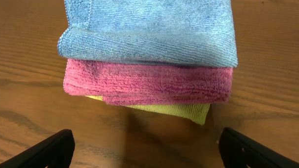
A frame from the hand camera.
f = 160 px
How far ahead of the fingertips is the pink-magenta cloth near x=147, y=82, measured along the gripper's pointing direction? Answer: 57 millimeters.
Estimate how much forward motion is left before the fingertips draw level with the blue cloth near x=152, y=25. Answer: 80 millimeters.
